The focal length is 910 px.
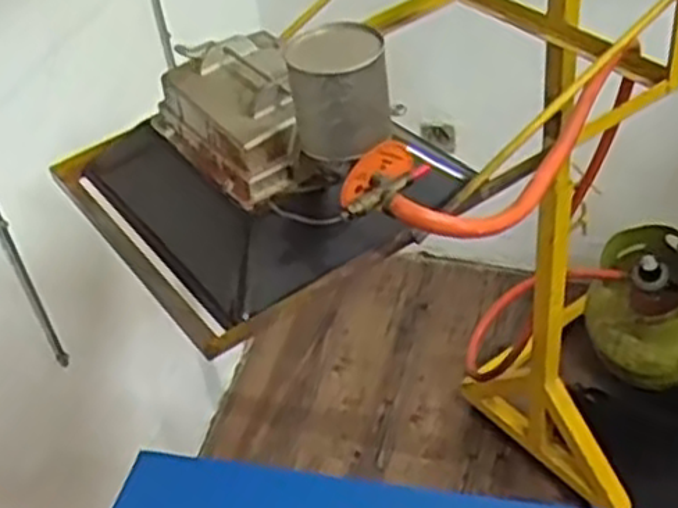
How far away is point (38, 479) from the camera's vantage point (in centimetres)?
129.0

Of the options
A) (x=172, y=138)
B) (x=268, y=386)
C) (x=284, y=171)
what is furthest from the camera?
(x=268, y=386)

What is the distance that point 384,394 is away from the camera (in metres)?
1.922

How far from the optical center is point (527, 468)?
170.9 cm

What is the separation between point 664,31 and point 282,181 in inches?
17.90

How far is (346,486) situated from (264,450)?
1033 millimetres

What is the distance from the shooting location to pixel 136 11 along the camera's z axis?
1.400 meters

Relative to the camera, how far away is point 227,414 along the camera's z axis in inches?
74.77

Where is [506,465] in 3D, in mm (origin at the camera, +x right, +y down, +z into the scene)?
(319, 404, 1727)

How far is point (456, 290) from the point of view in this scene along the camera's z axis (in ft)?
6.977

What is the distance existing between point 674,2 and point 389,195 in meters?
0.415

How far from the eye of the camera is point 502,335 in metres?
1.987

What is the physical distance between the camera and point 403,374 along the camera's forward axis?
1.970 m

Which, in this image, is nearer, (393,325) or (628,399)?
(628,399)

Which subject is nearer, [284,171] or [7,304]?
[284,171]

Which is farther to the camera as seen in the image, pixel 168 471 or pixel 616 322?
pixel 616 322

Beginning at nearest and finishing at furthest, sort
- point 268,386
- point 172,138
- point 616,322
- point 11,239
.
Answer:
point 172,138 → point 11,239 → point 616,322 → point 268,386

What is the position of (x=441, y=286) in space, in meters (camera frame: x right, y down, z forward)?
(0.239, 0.076, 2.121)

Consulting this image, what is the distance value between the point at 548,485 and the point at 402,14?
0.945 meters

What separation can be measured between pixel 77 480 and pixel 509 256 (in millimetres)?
1145

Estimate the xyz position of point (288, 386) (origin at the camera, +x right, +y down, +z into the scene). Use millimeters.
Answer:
(-109, 286, 1949)

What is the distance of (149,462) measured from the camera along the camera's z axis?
34.61 inches

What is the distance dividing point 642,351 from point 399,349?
0.587 metres
